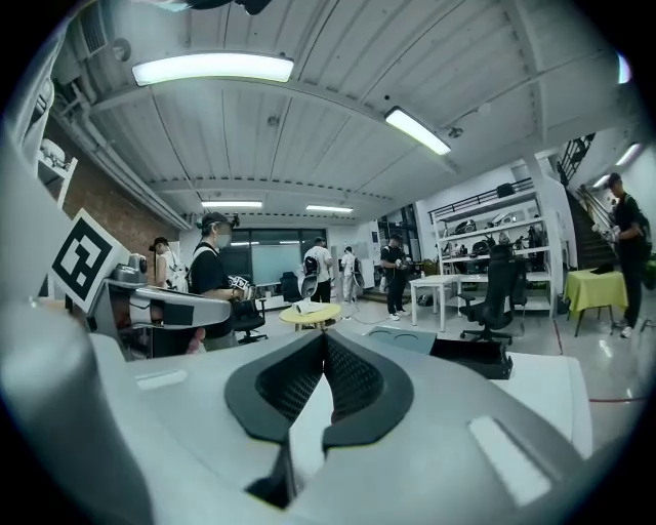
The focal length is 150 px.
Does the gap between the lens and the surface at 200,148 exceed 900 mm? Yes
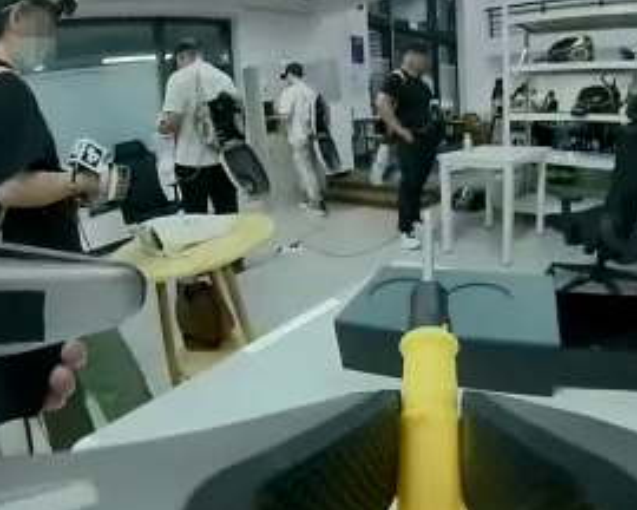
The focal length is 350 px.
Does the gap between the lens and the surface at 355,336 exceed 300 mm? Yes
